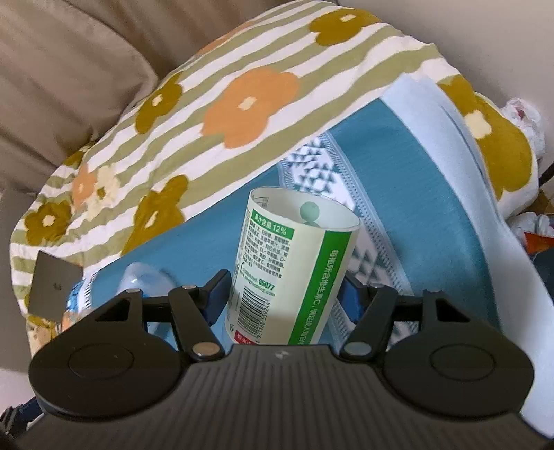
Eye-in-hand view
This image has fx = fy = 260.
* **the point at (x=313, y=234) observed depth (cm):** 10
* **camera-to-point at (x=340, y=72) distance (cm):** 52
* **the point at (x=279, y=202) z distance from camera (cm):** 14
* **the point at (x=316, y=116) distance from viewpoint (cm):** 51
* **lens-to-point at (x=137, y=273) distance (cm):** 23
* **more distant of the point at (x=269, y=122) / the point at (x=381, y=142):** point at (x=269, y=122)
